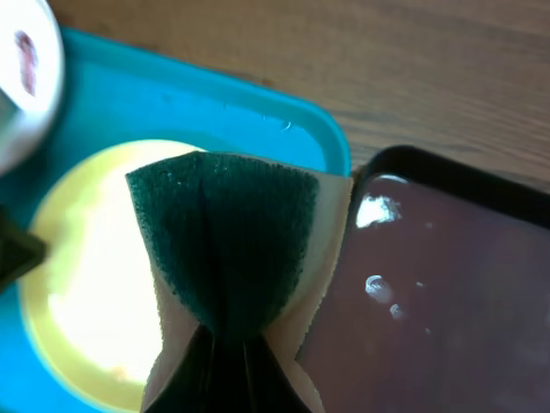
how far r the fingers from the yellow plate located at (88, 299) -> I'd put it at 0.203 m.
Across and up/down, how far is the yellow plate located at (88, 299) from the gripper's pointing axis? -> It's 0.101 m left and 0.103 m down in the gripper's frame.
